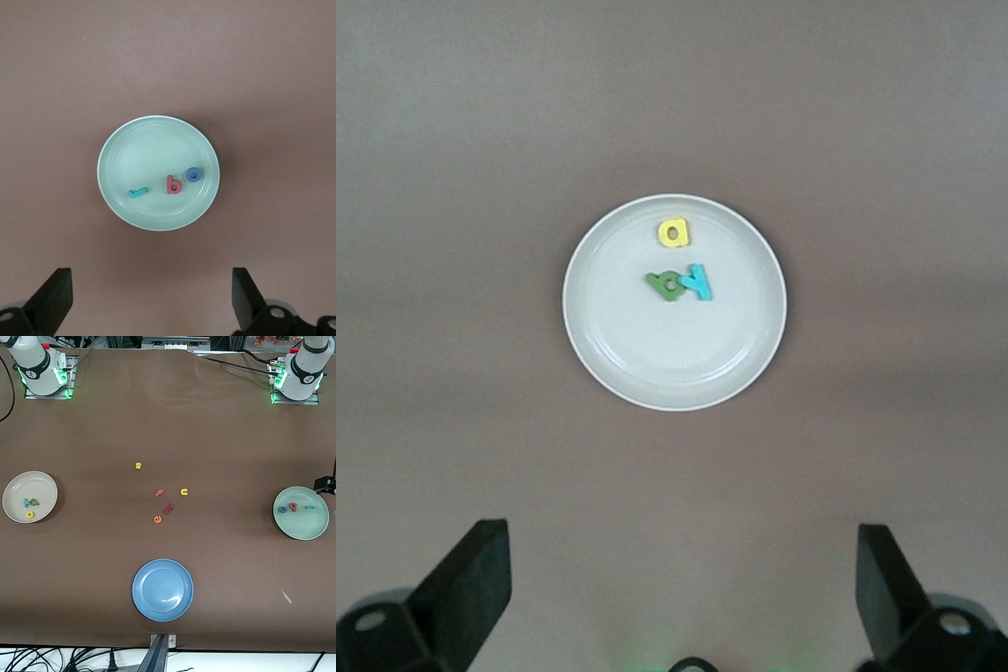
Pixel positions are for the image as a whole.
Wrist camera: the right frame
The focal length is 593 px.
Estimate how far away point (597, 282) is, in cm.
53.3
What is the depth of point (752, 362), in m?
0.549
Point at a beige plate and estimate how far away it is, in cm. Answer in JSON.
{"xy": [632, 350], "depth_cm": 55.6}
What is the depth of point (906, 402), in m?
0.578
